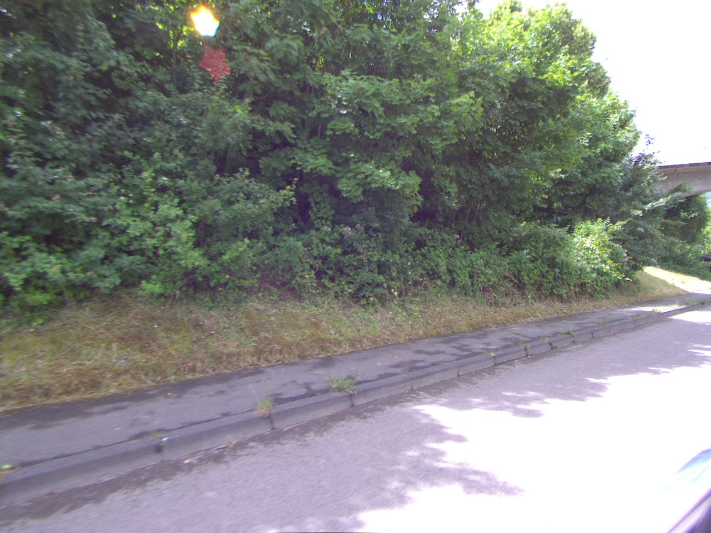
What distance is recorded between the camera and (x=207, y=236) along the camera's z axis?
6.42 metres

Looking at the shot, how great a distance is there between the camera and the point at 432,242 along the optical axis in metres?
10.7

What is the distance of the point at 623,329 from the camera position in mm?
10438

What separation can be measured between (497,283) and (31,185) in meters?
9.97

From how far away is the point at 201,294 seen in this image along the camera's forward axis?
6.20m

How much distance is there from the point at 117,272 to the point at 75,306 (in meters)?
0.84

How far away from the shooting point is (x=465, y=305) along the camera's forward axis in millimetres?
10082

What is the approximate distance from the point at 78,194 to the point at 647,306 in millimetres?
15396

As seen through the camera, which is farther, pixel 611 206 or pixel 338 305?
pixel 611 206

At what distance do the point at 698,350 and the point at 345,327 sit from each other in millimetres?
6193

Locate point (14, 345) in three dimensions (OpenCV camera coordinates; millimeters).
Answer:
(-3576, 796, 4413)

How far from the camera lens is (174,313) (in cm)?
574

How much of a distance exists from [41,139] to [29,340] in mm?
2326

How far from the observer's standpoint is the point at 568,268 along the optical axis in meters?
12.9

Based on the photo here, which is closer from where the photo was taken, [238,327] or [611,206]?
[238,327]

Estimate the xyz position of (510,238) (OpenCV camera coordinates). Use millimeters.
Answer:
(4371, -778, 12831)

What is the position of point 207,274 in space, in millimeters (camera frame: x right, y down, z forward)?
(-2103, 115, 6156)

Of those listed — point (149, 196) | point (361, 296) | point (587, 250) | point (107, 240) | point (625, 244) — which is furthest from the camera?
point (625, 244)

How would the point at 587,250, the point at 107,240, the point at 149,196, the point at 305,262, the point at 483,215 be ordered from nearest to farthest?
1. the point at 107,240
2. the point at 149,196
3. the point at 305,262
4. the point at 483,215
5. the point at 587,250

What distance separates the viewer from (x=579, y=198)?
57.3ft

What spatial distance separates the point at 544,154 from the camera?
11356mm

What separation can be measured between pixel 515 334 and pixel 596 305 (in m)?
7.07

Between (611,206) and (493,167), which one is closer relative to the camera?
(493,167)
